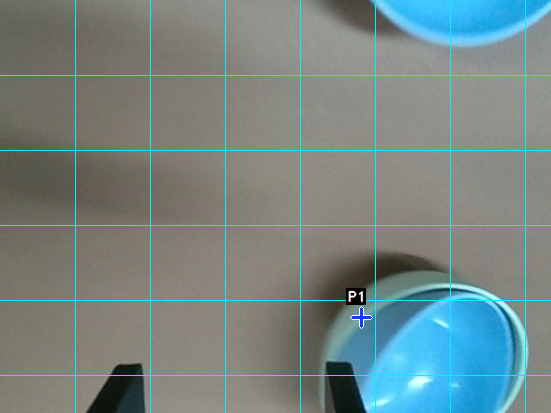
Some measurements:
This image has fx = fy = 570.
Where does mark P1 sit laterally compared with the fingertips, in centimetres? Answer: The sideways correction needed to align the end effector with mark P1 is 6.4 cm to the right.
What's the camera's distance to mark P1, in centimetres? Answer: The camera sees mark P1 at a depth of 33.5 cm.
